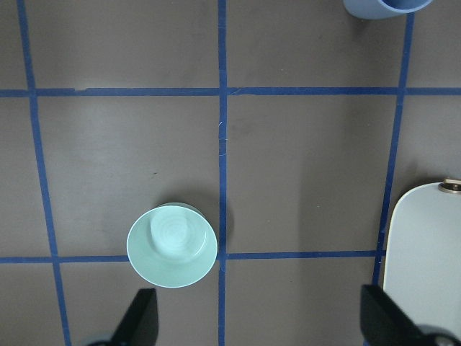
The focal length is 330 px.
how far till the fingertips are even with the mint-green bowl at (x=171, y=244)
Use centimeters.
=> about 32 centimeters
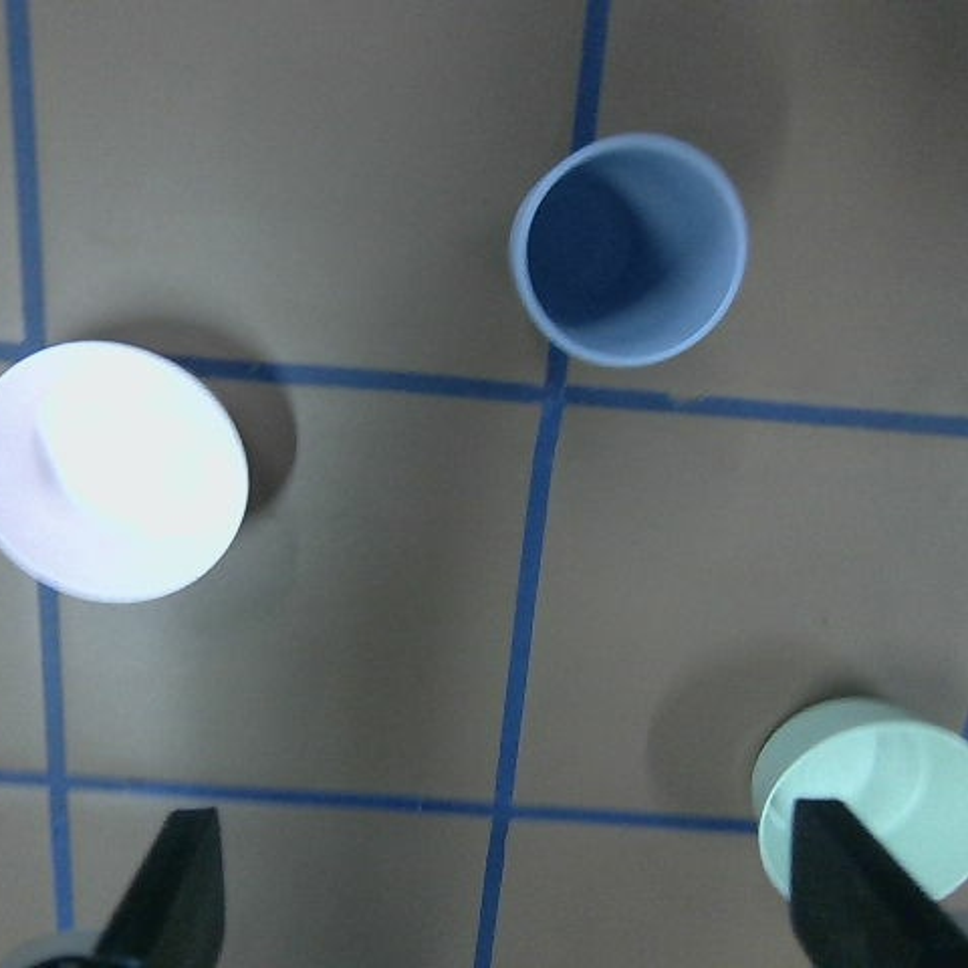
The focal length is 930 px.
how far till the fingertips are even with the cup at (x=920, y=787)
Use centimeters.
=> about 33 centimeters
